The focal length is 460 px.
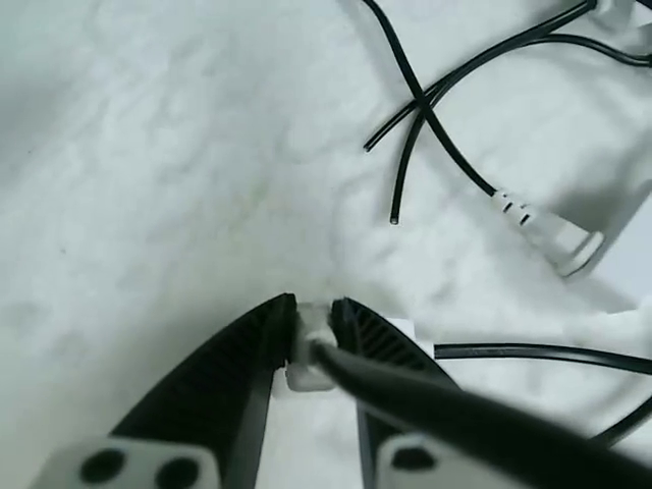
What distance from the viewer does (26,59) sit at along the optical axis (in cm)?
20.5

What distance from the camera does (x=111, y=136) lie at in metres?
0.195

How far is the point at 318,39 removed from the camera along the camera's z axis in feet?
0.660

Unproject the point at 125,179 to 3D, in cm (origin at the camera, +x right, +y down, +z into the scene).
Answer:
(-8.7, -2.7, 19.1)

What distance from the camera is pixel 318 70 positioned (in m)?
0.198

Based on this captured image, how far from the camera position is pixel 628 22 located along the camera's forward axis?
185mm

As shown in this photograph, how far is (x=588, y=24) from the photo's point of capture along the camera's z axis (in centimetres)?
19.6

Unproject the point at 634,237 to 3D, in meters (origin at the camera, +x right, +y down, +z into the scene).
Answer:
(0.095, -0.002, 0.147)

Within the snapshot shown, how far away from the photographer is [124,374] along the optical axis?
6.83 inches

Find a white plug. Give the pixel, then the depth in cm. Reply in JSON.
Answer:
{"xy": [307, 330], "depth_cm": 12.5}

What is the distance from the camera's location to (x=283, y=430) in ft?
0.547

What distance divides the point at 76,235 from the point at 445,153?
0.153 metres

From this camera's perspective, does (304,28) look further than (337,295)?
Yes

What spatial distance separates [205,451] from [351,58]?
6.70 inches

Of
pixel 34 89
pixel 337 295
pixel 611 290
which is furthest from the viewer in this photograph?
pixel 34 89

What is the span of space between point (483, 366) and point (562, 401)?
3.0 centimetres

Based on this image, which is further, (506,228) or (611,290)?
(506,228)

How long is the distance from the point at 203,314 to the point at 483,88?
0.147 meters
